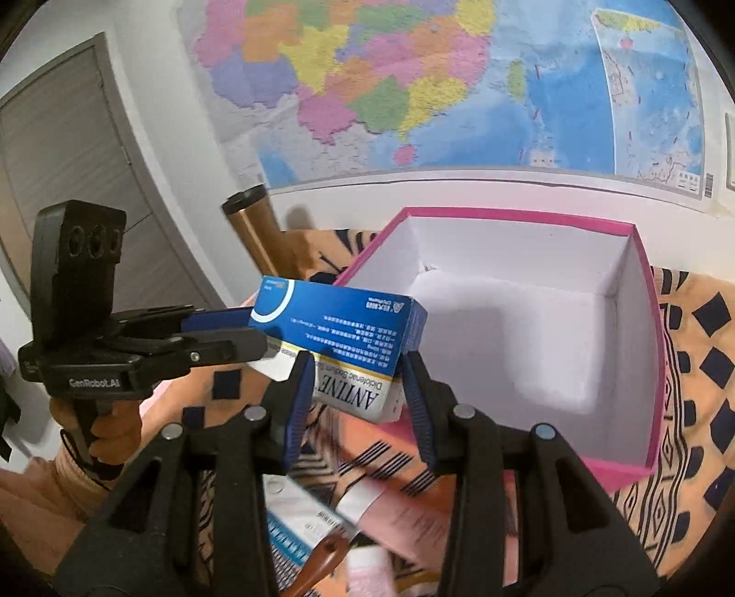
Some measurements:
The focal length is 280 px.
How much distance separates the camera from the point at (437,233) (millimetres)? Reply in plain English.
The distance between the lens and the point at (437,233) is 350 millimetres.
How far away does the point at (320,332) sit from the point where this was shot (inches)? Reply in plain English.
The point at (320,332) has a depth from the camera of 5.5 inches.
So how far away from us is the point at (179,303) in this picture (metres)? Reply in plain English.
The point at (179,303) is at a depth of 1.252 metres.
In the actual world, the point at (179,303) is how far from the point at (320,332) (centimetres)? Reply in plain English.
The point at (179,303) and the point at (320,332) are 142.9 centimetres apart.
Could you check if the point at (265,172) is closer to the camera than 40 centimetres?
No.
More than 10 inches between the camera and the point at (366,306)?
No.
